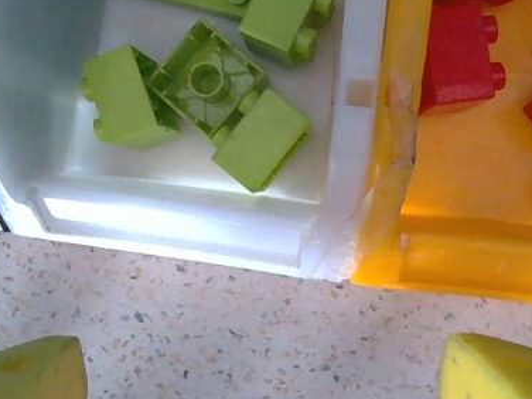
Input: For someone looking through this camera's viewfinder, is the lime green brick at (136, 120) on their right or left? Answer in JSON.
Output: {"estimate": "left"}
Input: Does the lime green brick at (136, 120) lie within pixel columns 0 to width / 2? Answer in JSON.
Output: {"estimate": "yes"}
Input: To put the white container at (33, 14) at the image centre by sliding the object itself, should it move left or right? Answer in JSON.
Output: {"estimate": "right"}
